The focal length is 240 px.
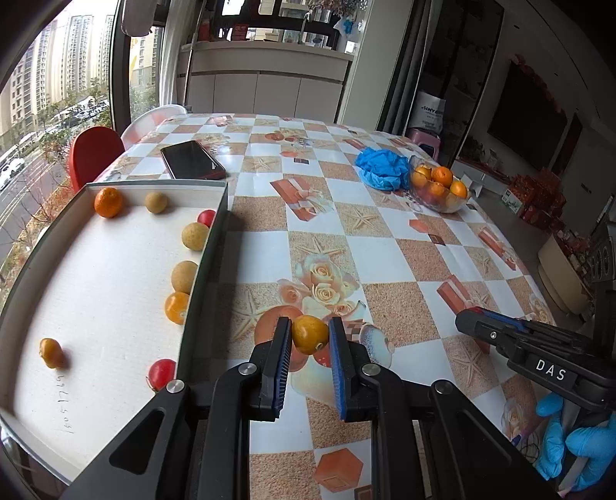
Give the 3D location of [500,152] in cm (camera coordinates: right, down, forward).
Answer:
(239.4, -139.2, 202.8)

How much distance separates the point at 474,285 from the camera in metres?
0.245

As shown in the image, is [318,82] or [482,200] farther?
[482,200]

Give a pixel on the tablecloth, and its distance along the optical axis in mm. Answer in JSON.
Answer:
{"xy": [385, 265], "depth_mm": 238}

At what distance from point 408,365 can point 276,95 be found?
1672 mm

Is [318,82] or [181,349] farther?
[318,82]

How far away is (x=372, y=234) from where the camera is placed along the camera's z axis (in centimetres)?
26.9

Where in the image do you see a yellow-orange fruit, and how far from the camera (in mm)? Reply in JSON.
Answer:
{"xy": [310, 334], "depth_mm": 113}

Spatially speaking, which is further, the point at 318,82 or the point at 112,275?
the point at 318,82

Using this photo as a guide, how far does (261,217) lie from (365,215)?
131mm

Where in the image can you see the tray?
(96, 277)

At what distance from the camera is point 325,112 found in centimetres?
142.3

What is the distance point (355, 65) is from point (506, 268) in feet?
4.914

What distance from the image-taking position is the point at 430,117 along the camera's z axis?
1.365 metres

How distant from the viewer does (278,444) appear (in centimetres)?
11.3

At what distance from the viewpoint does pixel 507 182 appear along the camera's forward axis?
2168 millimetres

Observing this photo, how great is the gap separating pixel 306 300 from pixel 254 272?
51 millimetres

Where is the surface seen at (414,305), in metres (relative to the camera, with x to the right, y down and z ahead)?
(0.098, 0.040, 0.207)

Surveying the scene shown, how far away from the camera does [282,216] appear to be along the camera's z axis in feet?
0.846

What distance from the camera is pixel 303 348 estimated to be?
114 millimetres
